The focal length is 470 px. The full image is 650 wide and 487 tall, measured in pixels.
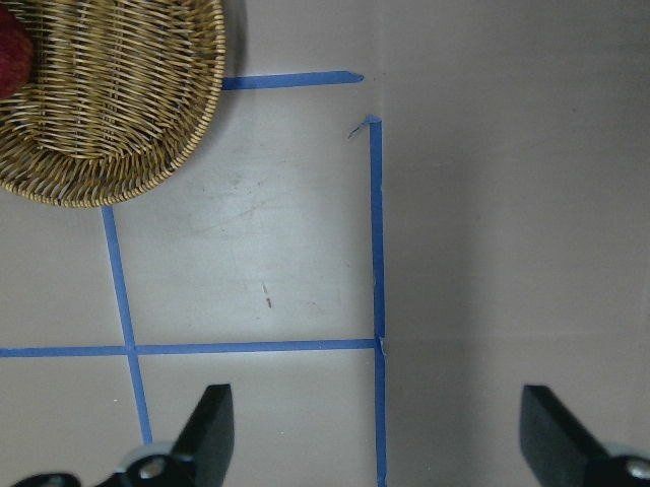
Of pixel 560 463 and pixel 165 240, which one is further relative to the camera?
pixel 165 240

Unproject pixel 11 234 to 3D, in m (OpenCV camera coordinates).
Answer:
(-0.288, -0.007, 0.424)

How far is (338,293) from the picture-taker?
0.43 m

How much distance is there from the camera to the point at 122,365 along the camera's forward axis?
1.501 feet

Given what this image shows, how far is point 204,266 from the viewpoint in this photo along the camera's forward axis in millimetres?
427

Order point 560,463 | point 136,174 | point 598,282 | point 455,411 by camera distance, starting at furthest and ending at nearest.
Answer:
point 455,411, point 598,282, point 136,174, point 560,463

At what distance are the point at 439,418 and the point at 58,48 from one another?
1.540 ft

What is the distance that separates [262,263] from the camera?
1.392ft

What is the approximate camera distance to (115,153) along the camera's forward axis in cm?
39.5

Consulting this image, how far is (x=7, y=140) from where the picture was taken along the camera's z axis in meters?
0.39

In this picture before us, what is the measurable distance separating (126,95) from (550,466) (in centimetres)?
38.3

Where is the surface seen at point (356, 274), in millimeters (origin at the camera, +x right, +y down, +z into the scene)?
(25, 29, 424)

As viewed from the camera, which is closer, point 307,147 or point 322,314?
point 307,147

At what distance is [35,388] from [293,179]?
0.34 metres

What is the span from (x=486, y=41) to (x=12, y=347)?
20.18 inches

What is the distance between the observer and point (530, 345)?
0.44 metres

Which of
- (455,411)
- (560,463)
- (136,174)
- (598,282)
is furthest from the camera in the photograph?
(455,411)

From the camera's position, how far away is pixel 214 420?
0.13 m

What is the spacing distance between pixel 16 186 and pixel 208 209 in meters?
0.15

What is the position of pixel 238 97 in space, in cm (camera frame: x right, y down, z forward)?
(-7.5, -11.9, 38.6)

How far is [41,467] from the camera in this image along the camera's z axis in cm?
49.6

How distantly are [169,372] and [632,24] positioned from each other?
0.50 metres

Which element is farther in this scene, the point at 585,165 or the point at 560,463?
the point at 585,165
